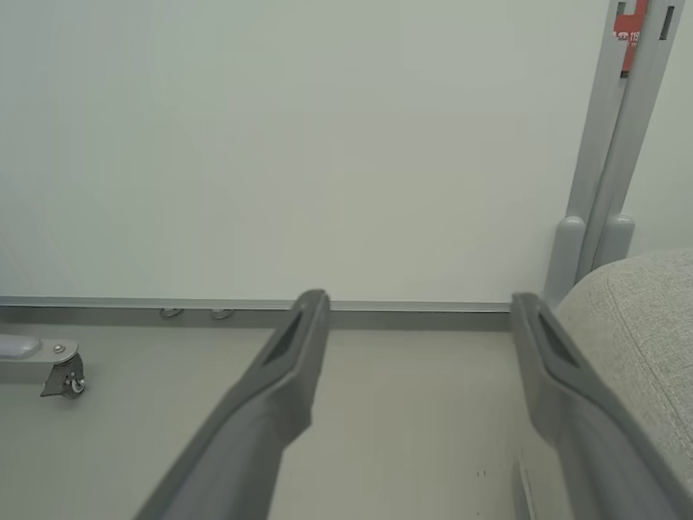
The point at (459,515) is at a depth of 0.521 m.
From the camera's viewpoint, the farther of the point at (631,323) and the point at (56,76) is the point at (56,76).
Of the point at (415,197) and the point at (491,79), the lower depth value goes to the point at (491,79).
Along the camera's viewing axis, the point at (563,286) is 0.657 m out.
The picture puts the point at (426,225) at a depth of 0.651 m.
The distance from the point at (459,515) to the point at (426,225) is 0.376 m.
